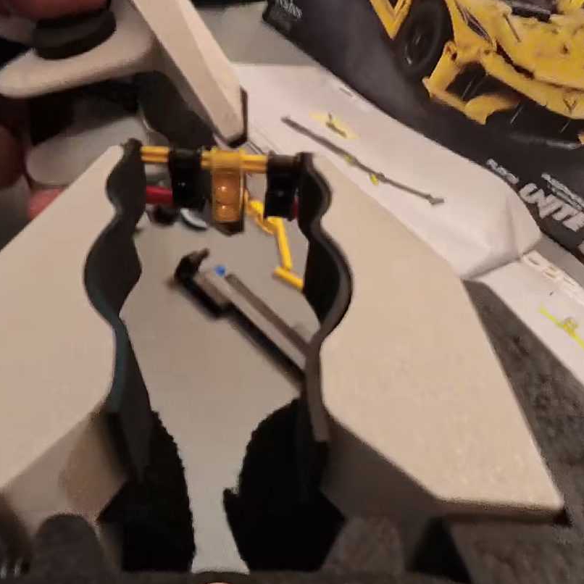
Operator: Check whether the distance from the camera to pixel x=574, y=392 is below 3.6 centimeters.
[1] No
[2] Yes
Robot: [1] No
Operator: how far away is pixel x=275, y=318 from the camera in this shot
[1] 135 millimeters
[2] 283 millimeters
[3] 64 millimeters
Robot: [2] 283 millimeters
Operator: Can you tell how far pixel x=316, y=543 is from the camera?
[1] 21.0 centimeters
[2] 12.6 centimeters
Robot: [1] 21.0 centimeters
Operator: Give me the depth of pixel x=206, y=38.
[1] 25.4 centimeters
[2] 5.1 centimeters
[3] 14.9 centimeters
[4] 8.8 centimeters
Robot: [3] 14.9 centimeters
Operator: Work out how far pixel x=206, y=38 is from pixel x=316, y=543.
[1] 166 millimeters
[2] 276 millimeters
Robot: [1] 166 millimeters
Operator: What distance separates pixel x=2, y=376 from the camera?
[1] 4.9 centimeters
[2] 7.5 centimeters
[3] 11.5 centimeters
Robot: [2] 7.5 centimeters
